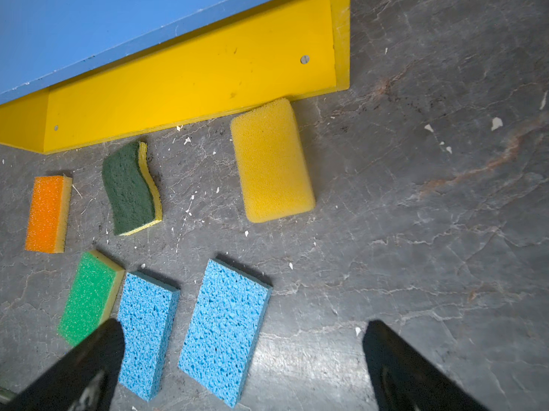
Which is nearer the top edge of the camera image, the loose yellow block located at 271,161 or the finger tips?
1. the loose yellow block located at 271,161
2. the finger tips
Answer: 1.
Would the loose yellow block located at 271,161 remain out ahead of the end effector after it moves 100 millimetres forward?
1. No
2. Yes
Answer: 2.
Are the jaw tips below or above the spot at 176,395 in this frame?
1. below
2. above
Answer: 2.
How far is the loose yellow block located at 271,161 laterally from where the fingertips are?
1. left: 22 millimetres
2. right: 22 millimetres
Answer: 2.
